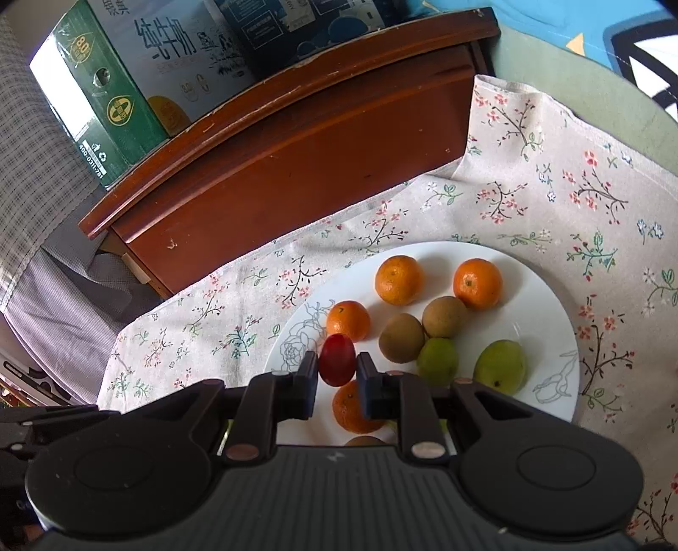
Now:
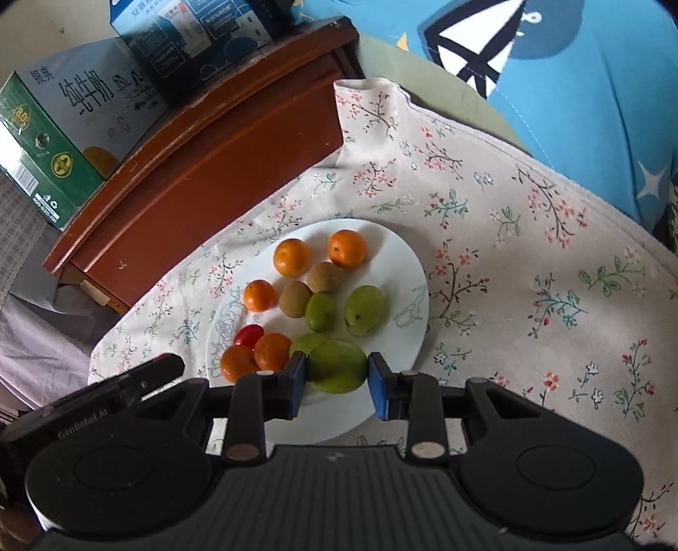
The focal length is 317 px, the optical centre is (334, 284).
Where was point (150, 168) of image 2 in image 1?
[230, 132]
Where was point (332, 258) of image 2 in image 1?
[458, 294]
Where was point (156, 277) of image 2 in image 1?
[210, 266]
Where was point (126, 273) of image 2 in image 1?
[175, 254]
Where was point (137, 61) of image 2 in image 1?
[227, 26]
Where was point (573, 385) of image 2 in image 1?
out of view
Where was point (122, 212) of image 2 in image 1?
[184, 181]
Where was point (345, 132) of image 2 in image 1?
[472, 141]
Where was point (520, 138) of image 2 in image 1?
out of view
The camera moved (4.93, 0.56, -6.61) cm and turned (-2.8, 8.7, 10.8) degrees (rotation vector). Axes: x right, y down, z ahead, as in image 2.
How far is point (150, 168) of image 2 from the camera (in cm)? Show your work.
In image 1: (230, 132)
Lens distortion: too large to triangulate
Depth: about 28.1 cm
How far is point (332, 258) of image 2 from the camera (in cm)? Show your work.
In image 1: (458, 294)
Lens distortion: too large to triangulate
Depth: about 25.8 cm
